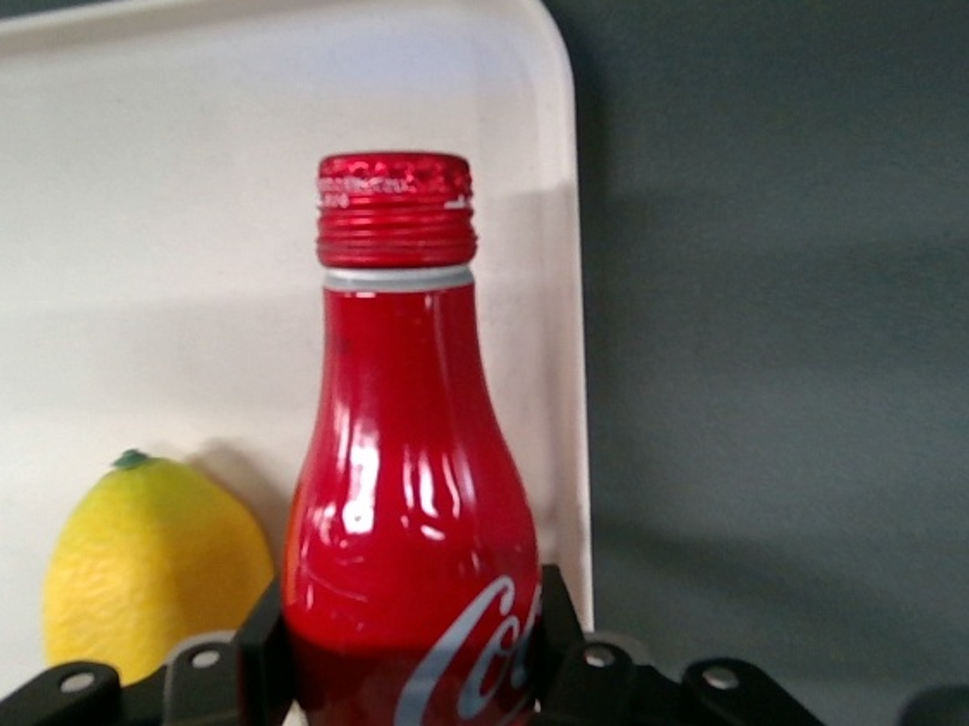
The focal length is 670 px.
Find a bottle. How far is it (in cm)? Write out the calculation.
Location: (413, 570)
Opposite edges: (303, 467), (515, 467)
Size in the image = 515 - 303 = 212 px
True size ≈ 3.9 cm
Distance = focal length · true size / size in the image = 670 · 3.9 / 212 = 12.3 cm
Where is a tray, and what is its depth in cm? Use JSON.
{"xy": [107, 272], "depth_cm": 19.7}
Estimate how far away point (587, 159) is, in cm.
16.5
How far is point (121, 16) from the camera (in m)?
0.180
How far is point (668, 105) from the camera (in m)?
0.159
